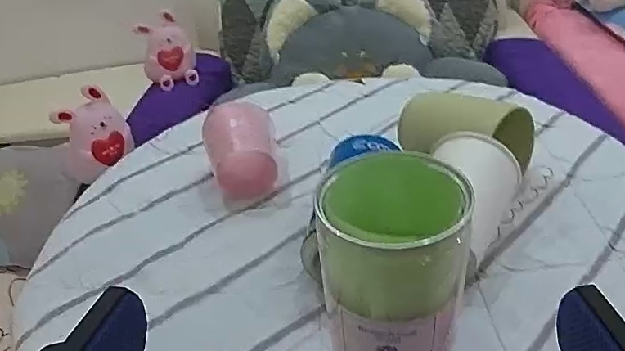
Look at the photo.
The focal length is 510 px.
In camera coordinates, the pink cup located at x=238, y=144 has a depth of 414 mm.
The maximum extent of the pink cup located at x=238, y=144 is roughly 89 mm.
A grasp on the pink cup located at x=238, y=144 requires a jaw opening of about 58 mm.
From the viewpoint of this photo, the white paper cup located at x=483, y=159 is 344 mm away.
